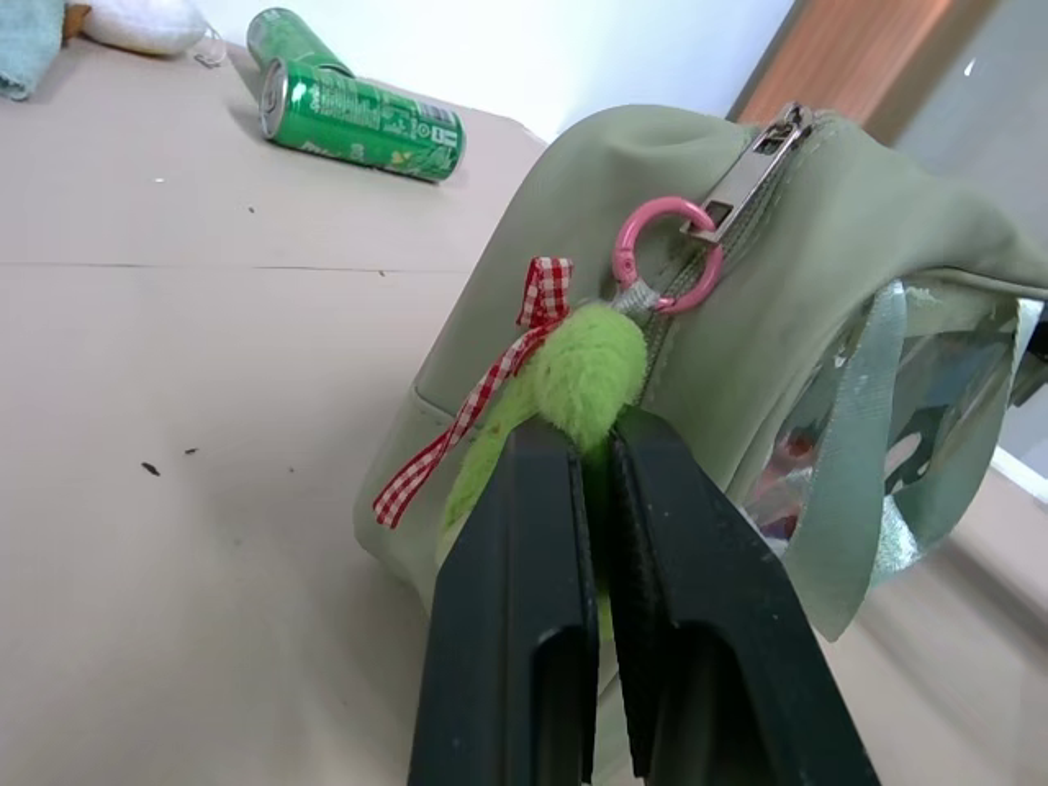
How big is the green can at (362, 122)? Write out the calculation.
Actual size ≈ 14.6 cm
Endpoints: (262, 96), (464, 150)
Size in the image = √((464 − 262)² + (150 − 96)²) = 209 px
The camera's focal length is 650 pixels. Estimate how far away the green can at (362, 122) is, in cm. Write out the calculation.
Depth = focal length × actual size / size in the image = 650 × 14.6 / 209 = 45.4 cm
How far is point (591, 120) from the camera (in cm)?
14.0
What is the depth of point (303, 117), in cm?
41.2
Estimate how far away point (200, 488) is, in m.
0.193
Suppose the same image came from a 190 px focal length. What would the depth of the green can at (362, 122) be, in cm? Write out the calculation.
Depth = focal length × actual size / size in the image = 190 × 14.6 / 209 = 13.3 cm
